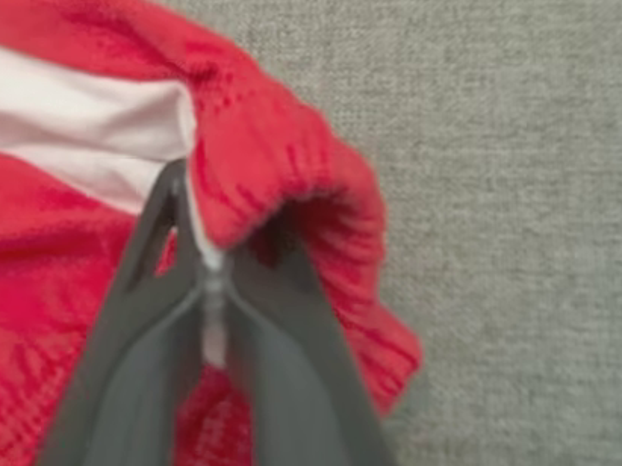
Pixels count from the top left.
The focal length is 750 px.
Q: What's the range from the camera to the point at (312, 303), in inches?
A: 3.2
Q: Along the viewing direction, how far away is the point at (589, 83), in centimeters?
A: 12.7
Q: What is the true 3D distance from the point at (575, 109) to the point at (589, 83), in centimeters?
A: 0.5
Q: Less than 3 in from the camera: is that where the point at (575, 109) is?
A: No.
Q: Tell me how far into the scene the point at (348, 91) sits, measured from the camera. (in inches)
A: 5.2
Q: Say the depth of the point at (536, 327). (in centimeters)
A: 11.4
